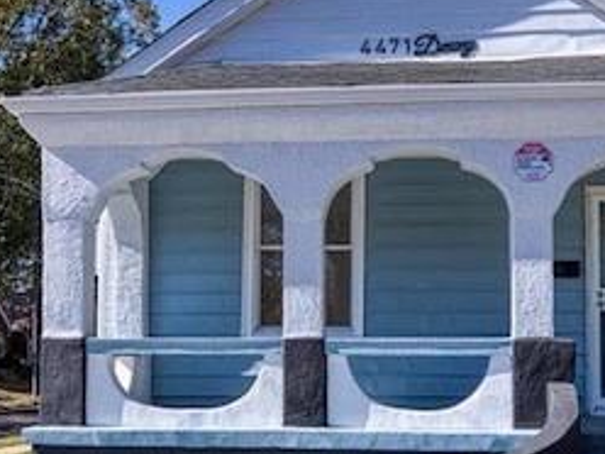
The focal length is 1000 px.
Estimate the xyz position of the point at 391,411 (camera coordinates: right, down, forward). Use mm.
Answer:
(704, 1455, 7797)

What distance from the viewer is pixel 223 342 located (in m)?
8.12

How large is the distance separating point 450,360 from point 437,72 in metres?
2.63

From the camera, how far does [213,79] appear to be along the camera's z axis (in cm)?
908

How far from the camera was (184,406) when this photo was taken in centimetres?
970

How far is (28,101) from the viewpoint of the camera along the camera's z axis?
8488 mm

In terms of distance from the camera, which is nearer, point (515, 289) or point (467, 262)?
point (515, 289)

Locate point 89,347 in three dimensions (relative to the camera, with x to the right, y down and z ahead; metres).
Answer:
(-1.74, 1.00, 8.26)

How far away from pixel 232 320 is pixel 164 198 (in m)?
1.40

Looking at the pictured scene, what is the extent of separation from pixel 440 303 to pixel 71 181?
355cm

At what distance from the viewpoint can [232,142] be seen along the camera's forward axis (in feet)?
27.3

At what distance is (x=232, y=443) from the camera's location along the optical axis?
7.86 m

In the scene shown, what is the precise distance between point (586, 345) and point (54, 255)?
491 cm

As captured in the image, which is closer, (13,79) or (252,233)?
(252,233)

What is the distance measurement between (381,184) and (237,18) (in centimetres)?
215

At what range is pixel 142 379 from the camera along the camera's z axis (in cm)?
965

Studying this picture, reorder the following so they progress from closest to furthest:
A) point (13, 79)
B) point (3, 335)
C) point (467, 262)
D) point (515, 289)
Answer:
point (515, 289)
point (467, 262)
point (13, 79)
point (3, 335)

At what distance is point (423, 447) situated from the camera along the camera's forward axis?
7.56 metres

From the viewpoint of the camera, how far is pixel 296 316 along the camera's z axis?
315 inches

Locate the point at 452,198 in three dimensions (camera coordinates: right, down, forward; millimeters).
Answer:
(1442, -264, 9591)

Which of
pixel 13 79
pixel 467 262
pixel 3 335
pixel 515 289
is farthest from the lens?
pixel 3 335

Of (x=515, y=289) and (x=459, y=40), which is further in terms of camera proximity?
(x=459, y=40)

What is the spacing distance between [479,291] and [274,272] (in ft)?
6.64
